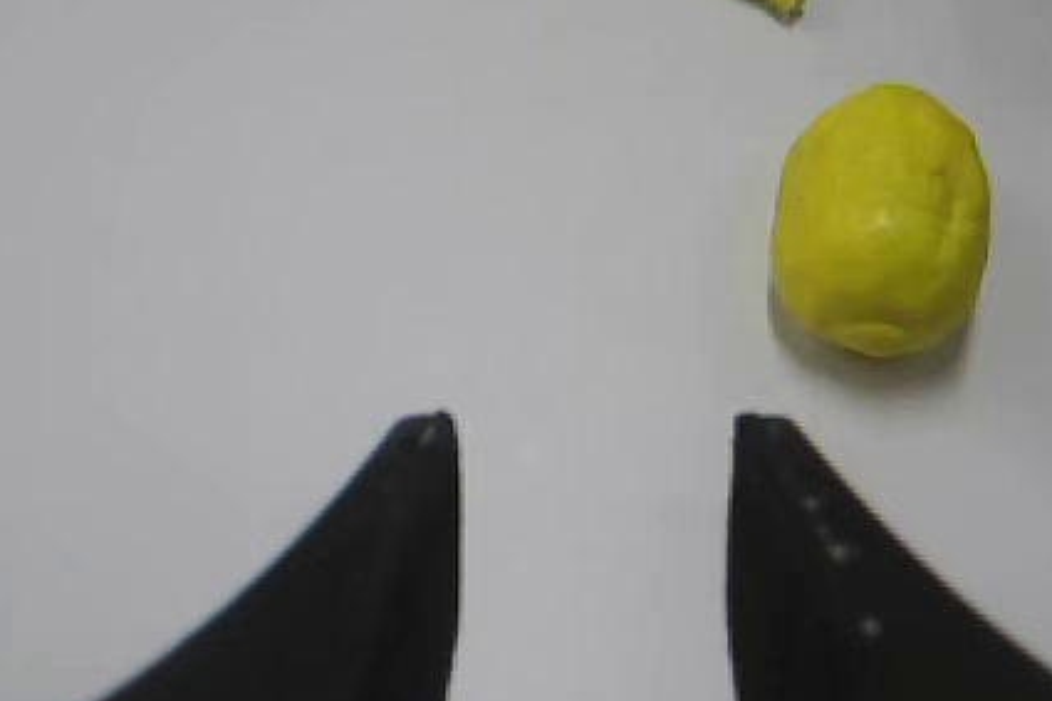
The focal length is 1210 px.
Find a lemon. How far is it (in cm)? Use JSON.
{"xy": [882, 204], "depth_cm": 32.5}
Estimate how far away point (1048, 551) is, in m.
0.320
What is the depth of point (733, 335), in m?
0.366
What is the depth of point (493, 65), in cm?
44.1
